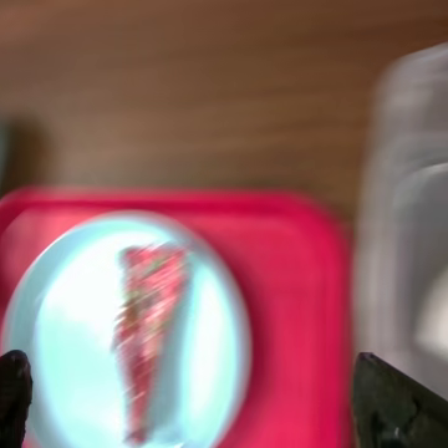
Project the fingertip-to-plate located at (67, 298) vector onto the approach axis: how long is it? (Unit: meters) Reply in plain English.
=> I'd say 0.189 meters.
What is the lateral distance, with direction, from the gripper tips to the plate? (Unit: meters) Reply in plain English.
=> From here, 0.097 meters to the left.
